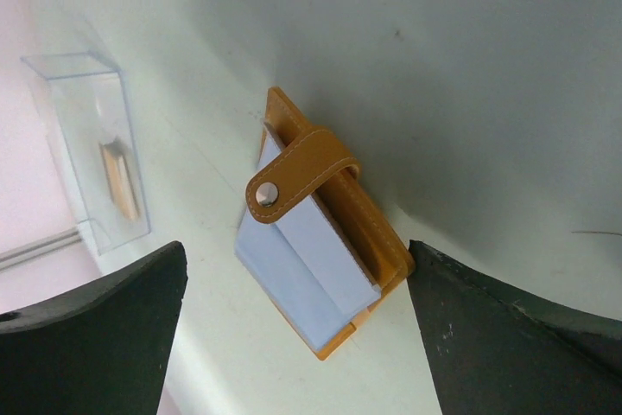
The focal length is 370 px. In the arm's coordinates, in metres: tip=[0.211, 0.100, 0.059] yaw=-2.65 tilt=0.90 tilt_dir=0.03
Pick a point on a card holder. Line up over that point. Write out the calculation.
Card holder: pixel (311, 175)
Going straight down, the gripper lands at: (368, 213)
Offset right in the image ≈ 0.000 m
Offset up in the image ≈ 0.031 m
Image right, in the arm's axes = (cos(yaw), sin(yaw)) = (cos(-2.65), sin(-2.65)) = (-0.882, -0.472)
Image up, in the arm's axes = (-sin(yaw), cos(yaw)) = (0.472, -0.882)
Move = offset right × image right + offset up × image up = 0.000 × (-0.882, -0.472) + 0.031 × (0.472, -0.882) = (0.015, -0.027) m
Target = tip + move = (0.211, 0.100) + (0.015, -0.027) = (0.226, 0.073) m
Distance to move = √(0.015² + (-0.027)²) = 0.031 m
Lined up before moving (within 0.02 m)? 0.031 ≥ 0.02, so no
